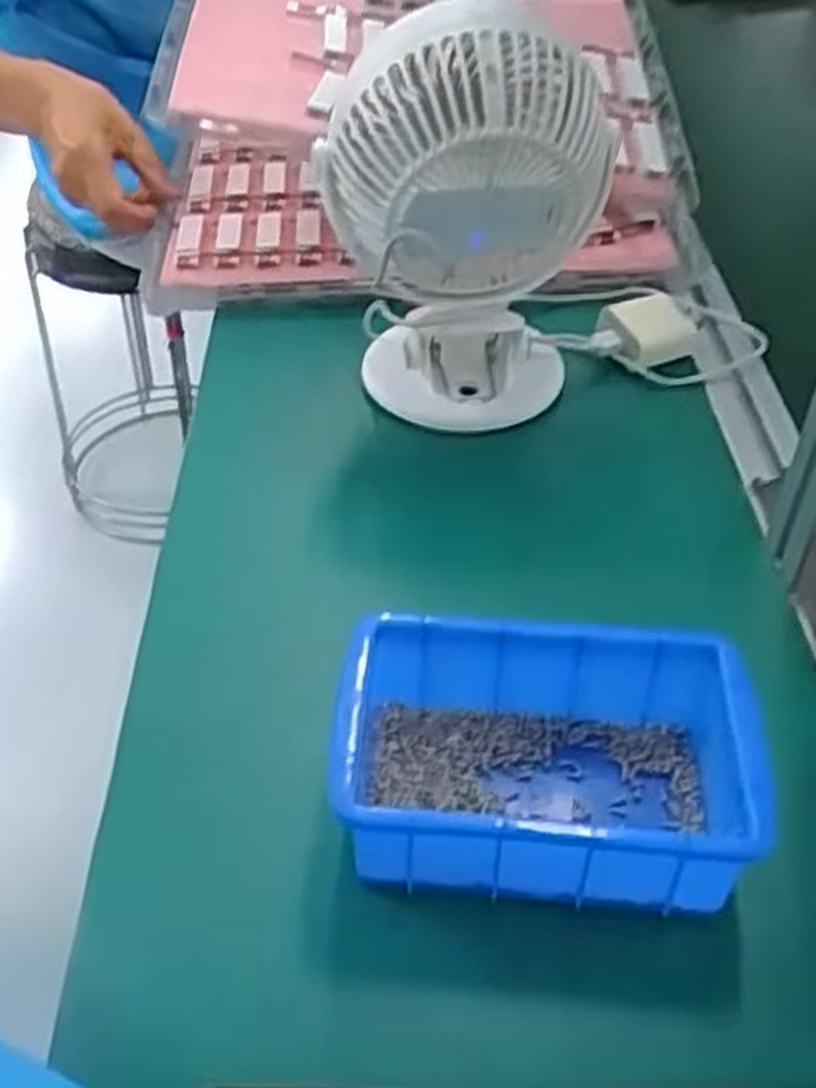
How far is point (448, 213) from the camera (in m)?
0.523
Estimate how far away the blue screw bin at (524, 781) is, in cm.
39.6
